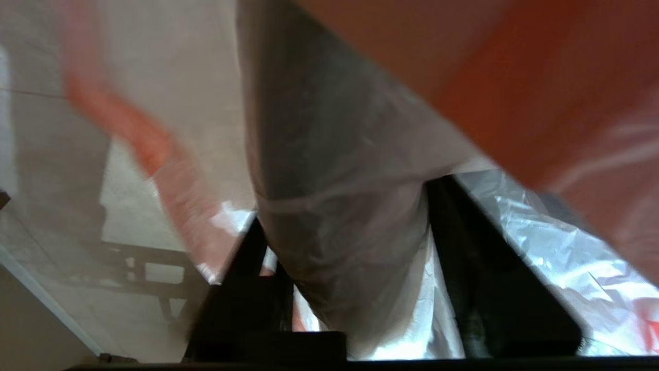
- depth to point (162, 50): 12 in
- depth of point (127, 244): 21 in
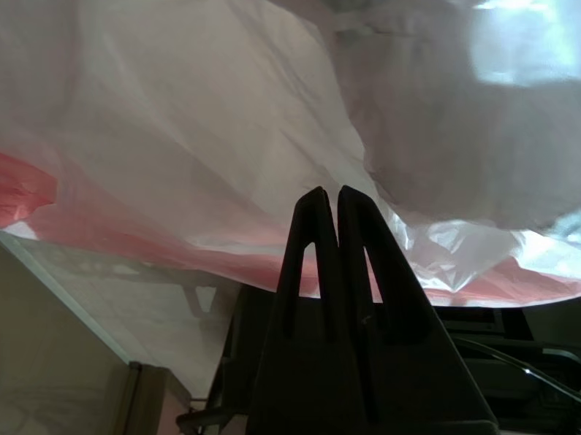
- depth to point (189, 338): 34 in
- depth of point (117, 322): 34 in
